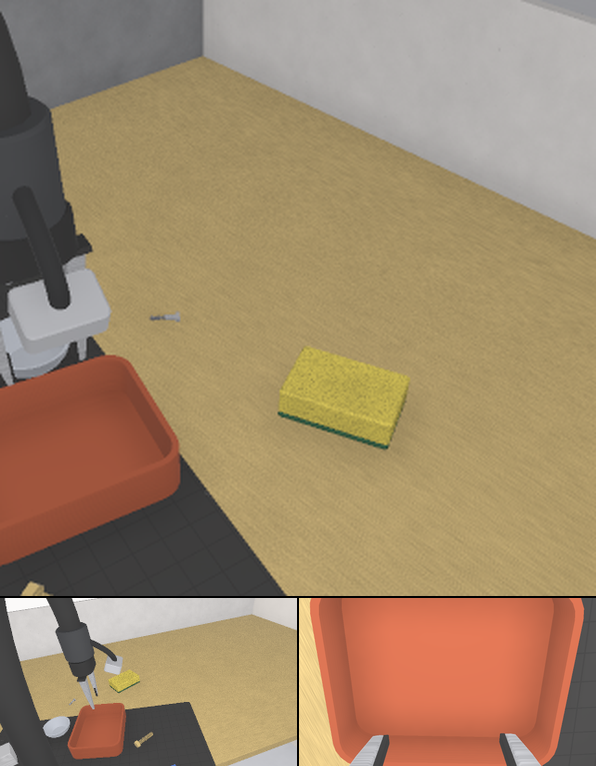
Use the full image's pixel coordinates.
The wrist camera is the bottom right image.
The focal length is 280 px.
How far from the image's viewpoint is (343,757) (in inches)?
9.12

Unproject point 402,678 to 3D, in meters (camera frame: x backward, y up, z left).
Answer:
(-0.250, 0.003, 0.041)

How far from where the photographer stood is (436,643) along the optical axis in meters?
0.238

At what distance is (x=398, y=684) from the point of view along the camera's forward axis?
0.828ft

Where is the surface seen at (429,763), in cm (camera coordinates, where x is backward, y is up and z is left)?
(-23.3, -6.9, 1.5)

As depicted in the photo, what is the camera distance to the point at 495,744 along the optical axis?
26.1cm

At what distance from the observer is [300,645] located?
9.63 inches

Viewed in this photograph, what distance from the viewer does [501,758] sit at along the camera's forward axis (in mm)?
239

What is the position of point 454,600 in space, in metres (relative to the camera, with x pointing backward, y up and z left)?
(-0.225, 0.066, -0.006)

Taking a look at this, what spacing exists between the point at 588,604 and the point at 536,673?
0.070 m

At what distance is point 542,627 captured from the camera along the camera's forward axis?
23.2cm

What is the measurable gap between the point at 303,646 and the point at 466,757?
0.172 meters

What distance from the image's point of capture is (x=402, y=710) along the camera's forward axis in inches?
10.31

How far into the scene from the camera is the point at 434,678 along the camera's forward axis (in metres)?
0.250
